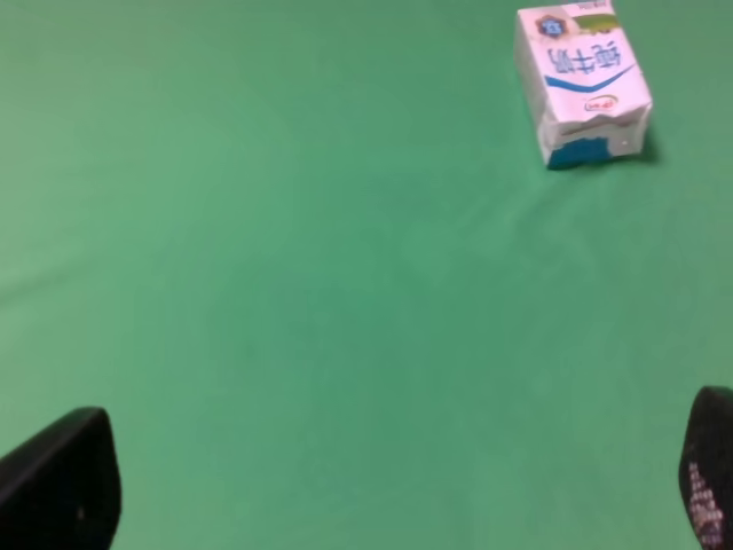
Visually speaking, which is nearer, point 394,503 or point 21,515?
point 21,515

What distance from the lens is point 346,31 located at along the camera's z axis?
1.713 ft

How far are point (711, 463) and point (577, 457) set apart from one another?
0.265 metres

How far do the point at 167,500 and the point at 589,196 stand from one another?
30.0 centimetres

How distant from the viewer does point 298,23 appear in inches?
20.75

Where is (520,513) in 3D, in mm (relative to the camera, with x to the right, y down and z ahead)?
(74, 116, 335)

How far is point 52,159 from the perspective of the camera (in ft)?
1.490

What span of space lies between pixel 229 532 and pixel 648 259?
0.909 feet

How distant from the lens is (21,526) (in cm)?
8.0

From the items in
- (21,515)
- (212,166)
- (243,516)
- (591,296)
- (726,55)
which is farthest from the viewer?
(726,55)

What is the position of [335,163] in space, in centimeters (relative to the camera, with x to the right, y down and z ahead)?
(-2.0, -7.0, 45.3)

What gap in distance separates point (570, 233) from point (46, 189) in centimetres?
32.6

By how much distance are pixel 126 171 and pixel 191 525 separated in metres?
0.230

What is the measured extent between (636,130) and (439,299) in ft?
0.540

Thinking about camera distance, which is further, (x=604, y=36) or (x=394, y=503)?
(x=604, y=36)

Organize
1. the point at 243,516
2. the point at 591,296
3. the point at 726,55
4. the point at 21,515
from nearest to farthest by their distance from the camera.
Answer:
the point at 21,515, the point at 243,516, the point at 591,296, the point at 726,55

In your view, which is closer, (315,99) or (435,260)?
(435,260)

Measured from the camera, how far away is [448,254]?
415 millimetres

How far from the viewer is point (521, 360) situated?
14.89 inches

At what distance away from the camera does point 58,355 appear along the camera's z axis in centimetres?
38.0

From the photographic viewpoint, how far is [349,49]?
20.13 inches

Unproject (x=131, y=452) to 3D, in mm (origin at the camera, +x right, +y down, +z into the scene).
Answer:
(-117, 90, 351)

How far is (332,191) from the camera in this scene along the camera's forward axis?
440mm
